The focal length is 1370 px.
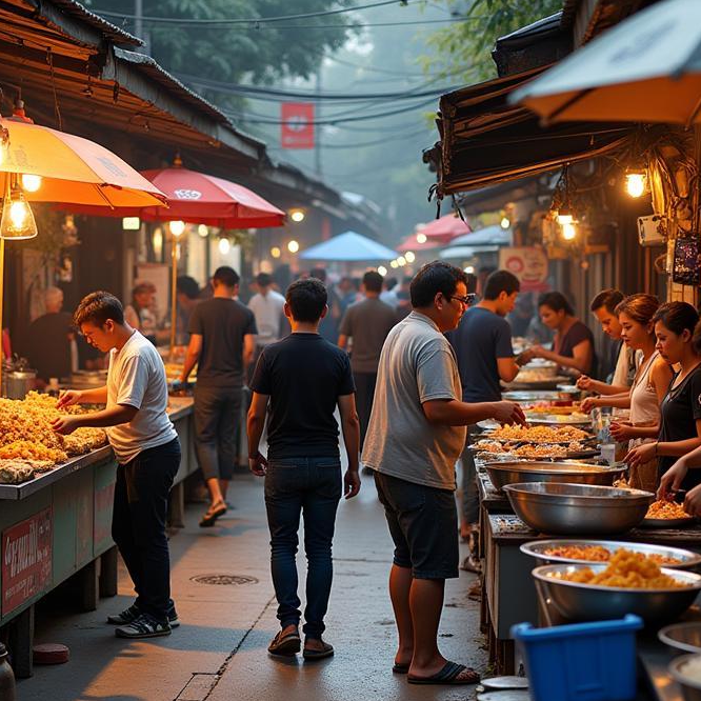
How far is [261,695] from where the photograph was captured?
25.6 feet

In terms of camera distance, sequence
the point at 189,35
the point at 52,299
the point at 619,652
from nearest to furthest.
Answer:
1. the point at 619,652
2. the point at 52,299
3. the point at 189,35

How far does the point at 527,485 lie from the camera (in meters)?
6.67

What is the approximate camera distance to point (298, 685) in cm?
803

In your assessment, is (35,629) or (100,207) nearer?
(35,629)

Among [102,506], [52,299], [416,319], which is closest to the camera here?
[416,319]

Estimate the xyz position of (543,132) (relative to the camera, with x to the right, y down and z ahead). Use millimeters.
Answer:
(1481, -1678, 10610)

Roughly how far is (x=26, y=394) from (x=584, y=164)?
8575 mm

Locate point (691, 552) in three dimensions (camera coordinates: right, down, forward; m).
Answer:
(1.41, 0.84, 5.75)

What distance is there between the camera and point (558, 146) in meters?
11.4

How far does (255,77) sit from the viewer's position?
34.5 m

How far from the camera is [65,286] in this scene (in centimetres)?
1791

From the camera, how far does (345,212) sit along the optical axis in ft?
139

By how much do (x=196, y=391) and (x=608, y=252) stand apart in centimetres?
726

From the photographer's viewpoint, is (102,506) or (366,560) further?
(366,560)

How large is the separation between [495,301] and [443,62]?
2293 cm

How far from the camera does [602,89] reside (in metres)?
4.47

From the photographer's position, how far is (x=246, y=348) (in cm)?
1517

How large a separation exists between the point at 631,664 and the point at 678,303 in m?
3.89

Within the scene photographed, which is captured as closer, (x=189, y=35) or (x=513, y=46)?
(x=513, y=46)

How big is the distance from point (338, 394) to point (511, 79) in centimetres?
220

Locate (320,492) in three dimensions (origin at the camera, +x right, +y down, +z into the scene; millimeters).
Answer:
(-188, 886, 8537)

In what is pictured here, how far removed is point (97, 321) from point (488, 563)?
293 cm
